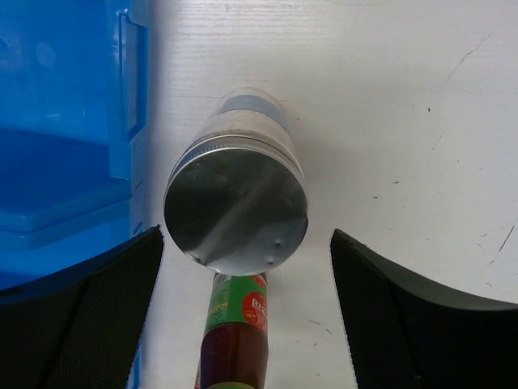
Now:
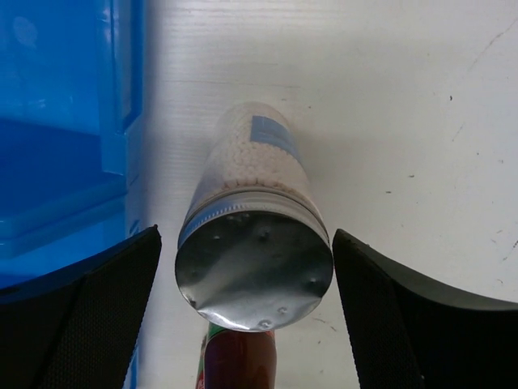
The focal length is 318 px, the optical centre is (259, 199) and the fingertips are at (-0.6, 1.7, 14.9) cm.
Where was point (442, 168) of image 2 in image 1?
[425, 174]
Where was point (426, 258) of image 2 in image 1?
[416, 261]
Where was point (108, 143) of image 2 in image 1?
[115, 151]
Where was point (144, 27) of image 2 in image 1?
[148, 49]
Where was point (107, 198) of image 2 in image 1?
[113, 200]
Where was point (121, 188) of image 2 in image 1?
[126, 191]
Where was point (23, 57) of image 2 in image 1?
[42, 77]
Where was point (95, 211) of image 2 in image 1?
[102, 211]
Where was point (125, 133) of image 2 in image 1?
[131, 142]
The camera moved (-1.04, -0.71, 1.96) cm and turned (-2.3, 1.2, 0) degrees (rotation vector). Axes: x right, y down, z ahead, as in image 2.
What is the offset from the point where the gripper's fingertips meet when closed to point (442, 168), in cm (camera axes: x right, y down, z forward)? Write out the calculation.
Match in image 1: (425, 174)
Lens distortion: small
With the camera's turn undone = (425, 174) rotated by (2.3, -1.2, 0) degrees = (417, 161)
Disparity in x = 417 − 442 = -25 px
Pixels from centre = 417 − 259 = 158 px
Depth = (focal length × move right − pixels from centre × move ahead) / disparity = (318 × (-1.04) − 158 × 1.96) / (-25) = (-330.72 − 309.68) / (-25) = -640.4 / (-25) = 25.6 cm
Right of the camera ≈ 14.9 cm
Down from the camera ≈ -2.5 cm
Offset = (right, down, depth) − fingertips = (14.9, -2.5, 25.6) − (-0.6, 1.7, 14.9) = (15.5, -4.2, 10.7) cm
Between the fingers? no
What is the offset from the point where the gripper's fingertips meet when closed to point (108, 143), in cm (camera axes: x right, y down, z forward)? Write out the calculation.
Match in image 1: (115, 151)
Lens distortion: small
With the camera's turn undone = (115, 151) rotated by (2.3, -1.2, 0) degrees = (106, 137)
Disparity in y = 137 − 143 = -6 px, too small to triangulate
Estimated depth ≈ 18.5 cm
Right of the camera = (x − centre x) × depth / focal length = (108 − 259) × 18.5 / 318 = -8.8 cm
Down from the camera = (y − centre y) × depth / focal length = (143 − 199) × 18.5 / 318 = -3.3 cm
Offset = (right, down, depth) − fingertips = (-8.8, -3.3, 18.5) − (-0.6, 1.7, 14.9) = (-8.2, -5.0, 3.6) cm
Between the fingers? no
